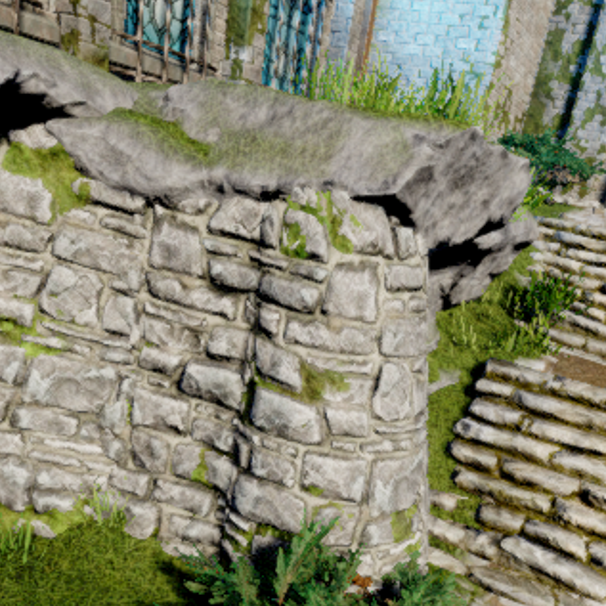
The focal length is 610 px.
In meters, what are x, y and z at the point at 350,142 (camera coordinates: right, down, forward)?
(0.42, -1.26, 5.39)

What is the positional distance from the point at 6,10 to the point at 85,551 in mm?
5836

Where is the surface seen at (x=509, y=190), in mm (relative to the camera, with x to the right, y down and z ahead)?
(2103, -1086, 6330)

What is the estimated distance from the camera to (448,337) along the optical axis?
344 inches

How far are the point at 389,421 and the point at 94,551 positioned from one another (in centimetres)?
295

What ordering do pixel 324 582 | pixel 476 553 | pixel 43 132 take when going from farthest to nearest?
pixel 476 553, pixel 43 132, pixel 324 582

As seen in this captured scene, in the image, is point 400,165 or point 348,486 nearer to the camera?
point 348,486

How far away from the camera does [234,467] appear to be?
5.24 m

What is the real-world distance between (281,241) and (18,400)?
9.04 feet

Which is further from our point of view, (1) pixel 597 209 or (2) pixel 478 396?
(1) pixel 597 209

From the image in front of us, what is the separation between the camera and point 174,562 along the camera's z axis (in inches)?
211

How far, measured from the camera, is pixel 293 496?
481cm

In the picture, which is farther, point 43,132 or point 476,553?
point 476,553

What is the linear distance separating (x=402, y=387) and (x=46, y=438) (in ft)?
10.7

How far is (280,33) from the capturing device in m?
11.4

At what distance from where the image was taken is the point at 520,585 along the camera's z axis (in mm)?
5596

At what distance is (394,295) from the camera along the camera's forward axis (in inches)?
199

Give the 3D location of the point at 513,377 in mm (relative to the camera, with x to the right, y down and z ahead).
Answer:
(2786, 998, 7804)

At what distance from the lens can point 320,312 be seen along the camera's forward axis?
16.2 ft

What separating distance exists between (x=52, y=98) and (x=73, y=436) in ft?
9.21

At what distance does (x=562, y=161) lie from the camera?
12.1m

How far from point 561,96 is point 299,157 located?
11554 mm

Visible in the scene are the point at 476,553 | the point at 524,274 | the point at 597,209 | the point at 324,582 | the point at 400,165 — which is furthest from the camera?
the point at 597,209
